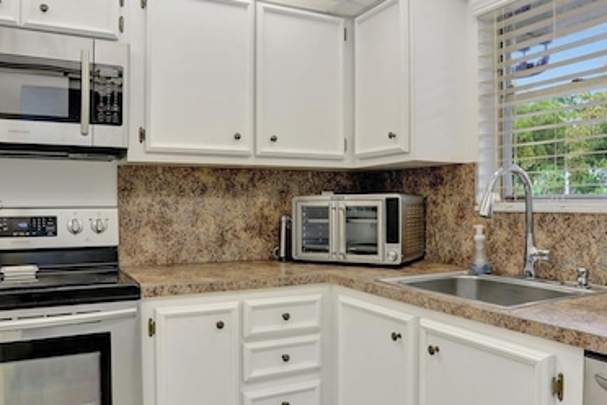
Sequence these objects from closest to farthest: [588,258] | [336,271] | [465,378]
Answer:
[465,378] < [588,258] < [336,271]

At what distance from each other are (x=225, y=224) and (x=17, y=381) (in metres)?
1.18

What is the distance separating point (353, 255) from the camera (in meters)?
2.40

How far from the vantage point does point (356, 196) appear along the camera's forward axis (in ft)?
7.90

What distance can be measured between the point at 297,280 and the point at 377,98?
36.9 inches

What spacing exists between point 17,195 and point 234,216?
966 mm

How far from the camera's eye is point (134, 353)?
72.1 inches

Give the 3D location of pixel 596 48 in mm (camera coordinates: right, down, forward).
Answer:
(1092, -574, 1901)

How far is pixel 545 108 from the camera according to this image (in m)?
2.10

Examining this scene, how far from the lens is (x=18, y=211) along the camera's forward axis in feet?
7.04

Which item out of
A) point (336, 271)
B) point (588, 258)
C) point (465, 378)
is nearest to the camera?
point (465, 378)

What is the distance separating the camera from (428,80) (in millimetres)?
2267

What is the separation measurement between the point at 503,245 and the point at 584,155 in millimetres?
489

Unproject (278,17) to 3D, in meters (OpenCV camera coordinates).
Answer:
(-0.12, -0.87, 2.42)

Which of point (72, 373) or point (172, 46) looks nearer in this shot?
point (72, 373)

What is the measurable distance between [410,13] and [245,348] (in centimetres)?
156

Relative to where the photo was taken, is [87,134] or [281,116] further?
[281,116]

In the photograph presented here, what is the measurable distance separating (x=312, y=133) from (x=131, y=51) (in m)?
0.88

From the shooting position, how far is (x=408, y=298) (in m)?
1.73

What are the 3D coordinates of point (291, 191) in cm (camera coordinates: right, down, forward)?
(-6, -6, 278)

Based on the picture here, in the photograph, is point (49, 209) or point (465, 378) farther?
point (49, 209)

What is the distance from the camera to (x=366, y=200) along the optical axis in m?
2.39

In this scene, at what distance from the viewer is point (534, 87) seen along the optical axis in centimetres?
214
